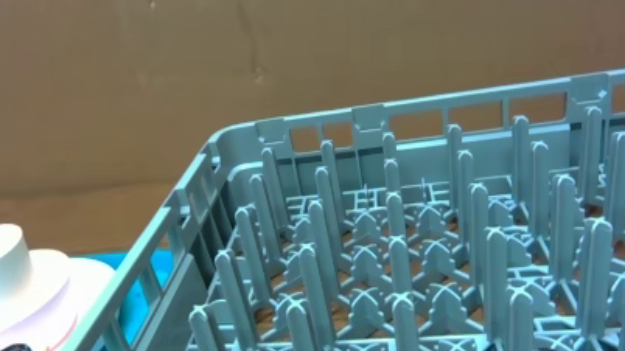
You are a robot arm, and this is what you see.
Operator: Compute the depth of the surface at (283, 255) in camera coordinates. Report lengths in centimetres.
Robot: 44 cm
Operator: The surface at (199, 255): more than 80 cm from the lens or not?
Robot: Nope
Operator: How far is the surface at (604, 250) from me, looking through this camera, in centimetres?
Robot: 28 cm
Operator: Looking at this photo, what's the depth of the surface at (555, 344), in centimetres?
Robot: 30 cm
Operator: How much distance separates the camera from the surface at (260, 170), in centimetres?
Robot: 51 cm
